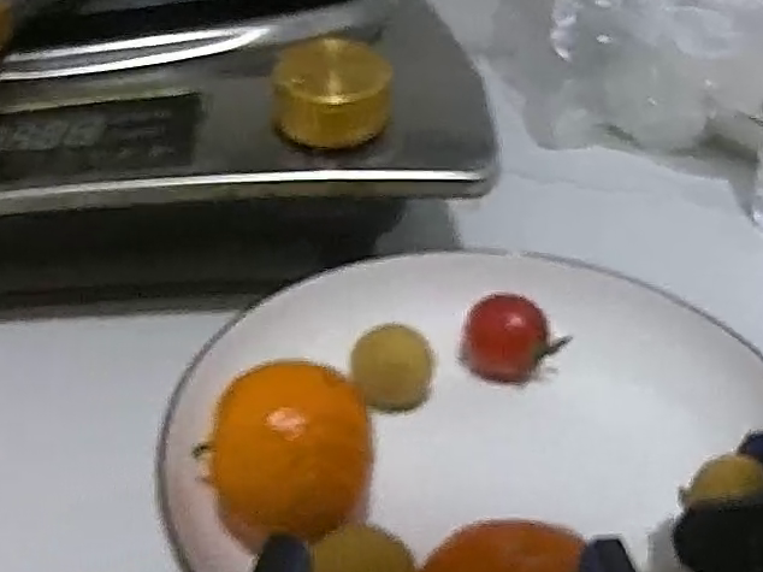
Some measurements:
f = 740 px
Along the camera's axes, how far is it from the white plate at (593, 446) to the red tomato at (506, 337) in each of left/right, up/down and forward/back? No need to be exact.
26 millimetres to the left / 33 millimetres up / 8 millimetres forward.
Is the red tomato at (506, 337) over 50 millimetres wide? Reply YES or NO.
NO.
